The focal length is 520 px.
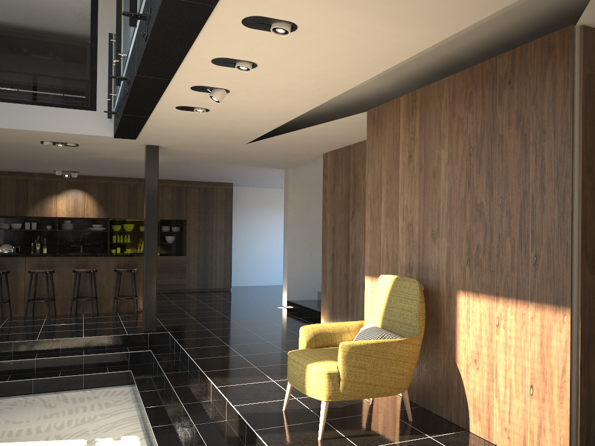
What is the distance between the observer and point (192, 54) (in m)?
3.64

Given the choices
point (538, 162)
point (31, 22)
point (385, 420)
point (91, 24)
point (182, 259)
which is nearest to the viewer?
point (538, 162)

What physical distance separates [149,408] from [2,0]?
27.5 m

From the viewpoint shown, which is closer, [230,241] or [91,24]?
[91,24]

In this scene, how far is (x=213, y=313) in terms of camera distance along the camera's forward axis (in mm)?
9183

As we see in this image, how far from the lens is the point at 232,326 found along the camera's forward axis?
26.1 ft

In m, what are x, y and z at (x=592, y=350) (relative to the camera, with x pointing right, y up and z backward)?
(1.76, -0.72, -3.07)

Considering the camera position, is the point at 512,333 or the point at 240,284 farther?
the point at 240,284

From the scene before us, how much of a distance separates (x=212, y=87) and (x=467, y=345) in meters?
2.95

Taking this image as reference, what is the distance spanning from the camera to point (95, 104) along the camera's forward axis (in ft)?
22.4

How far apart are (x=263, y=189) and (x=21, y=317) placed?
725cm

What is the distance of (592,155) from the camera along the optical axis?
3.07 meters

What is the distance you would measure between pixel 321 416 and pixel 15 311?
6.90 meters

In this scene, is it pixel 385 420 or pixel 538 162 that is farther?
pixel 385 420

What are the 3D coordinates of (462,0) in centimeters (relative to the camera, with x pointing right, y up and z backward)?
(88, 122, -274)

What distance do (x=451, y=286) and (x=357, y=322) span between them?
36.5 inches

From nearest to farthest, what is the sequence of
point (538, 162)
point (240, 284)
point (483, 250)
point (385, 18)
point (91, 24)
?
point (385, 18)
point (538, 162)
point (483, 250)
point (91, 24)
point (240, 284)

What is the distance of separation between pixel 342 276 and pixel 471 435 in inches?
150

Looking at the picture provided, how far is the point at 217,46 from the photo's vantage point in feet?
11.4

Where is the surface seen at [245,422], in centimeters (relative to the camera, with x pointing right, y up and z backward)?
(-40, -147, -393)

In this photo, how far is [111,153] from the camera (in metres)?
8.25

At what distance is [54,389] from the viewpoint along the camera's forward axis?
249 inches

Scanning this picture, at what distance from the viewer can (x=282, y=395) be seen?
15.0 feet
